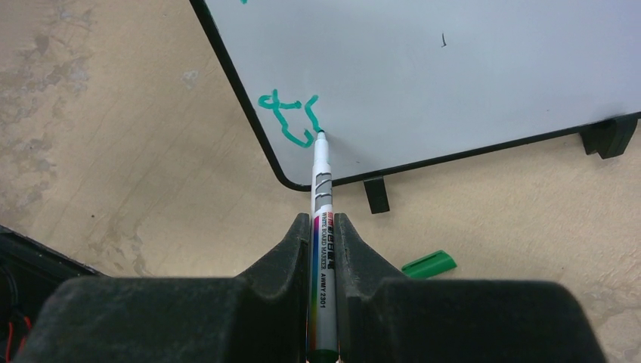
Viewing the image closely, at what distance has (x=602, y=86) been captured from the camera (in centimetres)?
18.6

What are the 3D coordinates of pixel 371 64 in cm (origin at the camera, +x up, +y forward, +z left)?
(6.4, 17.0, -2.3)

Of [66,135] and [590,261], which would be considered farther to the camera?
[66,135]

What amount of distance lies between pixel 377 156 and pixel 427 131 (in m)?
0.035

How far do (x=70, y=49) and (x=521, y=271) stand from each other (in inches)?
16.61

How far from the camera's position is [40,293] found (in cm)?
27.0

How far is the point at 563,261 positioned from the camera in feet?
0.743

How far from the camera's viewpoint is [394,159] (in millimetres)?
219

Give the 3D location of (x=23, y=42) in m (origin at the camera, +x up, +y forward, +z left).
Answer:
(0.136, 0.305, 0.285)

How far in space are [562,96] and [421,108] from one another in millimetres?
83

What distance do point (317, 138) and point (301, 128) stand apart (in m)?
0.012

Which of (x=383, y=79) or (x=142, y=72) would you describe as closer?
(x=383, y=79)

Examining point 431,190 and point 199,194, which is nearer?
point 431,190

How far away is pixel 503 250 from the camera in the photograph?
0.763ft

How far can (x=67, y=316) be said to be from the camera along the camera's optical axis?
3.2 cm

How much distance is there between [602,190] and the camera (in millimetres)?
228

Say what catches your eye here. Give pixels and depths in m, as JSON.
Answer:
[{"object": "green cap", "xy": [428, 264], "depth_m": 0.231}, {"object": "whiteboard marker", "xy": [321, 198], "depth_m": 0.154}]

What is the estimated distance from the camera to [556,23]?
6.26 inches
